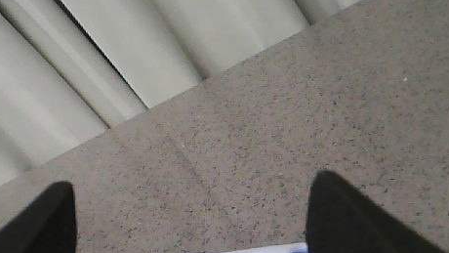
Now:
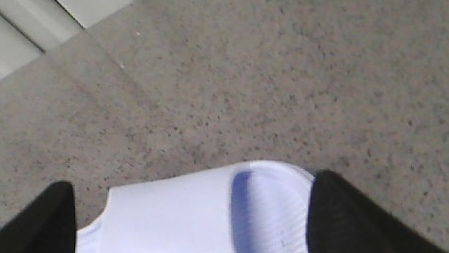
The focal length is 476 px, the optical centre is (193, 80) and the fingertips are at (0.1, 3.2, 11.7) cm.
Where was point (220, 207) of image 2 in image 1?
out of view
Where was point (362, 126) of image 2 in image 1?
[411, 218]
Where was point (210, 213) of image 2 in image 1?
out of view
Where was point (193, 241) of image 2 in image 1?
out of view
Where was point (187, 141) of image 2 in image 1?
[244, 220]
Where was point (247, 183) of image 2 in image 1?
out of view
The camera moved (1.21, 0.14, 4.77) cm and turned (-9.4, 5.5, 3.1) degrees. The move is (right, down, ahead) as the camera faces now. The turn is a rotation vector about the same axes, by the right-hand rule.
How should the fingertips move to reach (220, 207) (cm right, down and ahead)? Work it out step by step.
In image 1: out of view, so can't triangulate
Estimated depth ~ 26.1 cm
Right of the camera = (x - centre x) * depth / focal length = (220 - 193) * 26.1 / 476 = 1.5 cm
Down from the camera = (y - centre y) * depth / focal length = (207 - 80) * 26.1 / 476 = 7.0 cm
From the fingertips = (right, down, depth) - fingertips = (1.5, 7.0, 26.1) - (0.1, 3.2, 11.7) = (1.4, 3.8, 14.4) cm
Would closing now pinch that exact spot? no
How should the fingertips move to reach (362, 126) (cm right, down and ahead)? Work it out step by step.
In image 1: (411, 218)
Lens distortion: small
Without the rotation = (411, 218) rotated by (9.4, -5.5, -3.1) degrees = (357, 123)
Disparity in x = 357 - 362 = -5 px, too small to triangulate
Estimated depth ~ 29.4 cm
Right of the camera = (x - centre x) * depth / focal length = (362 - 193) * 29.4 / 476 = 10.4 cm
Down from the camera = (y - centre y) * depth / focal length = (126 - 80) * 29.4 / 476 = 2.8 cm
From the fingertips = (right, down, depth) - fingertips = (10.4, 2.8, 29.4) - (0.1, 3.2, 11.7) = (10.3, -0.4, 17.7) cm
Would closing now pinch that exact spot? no
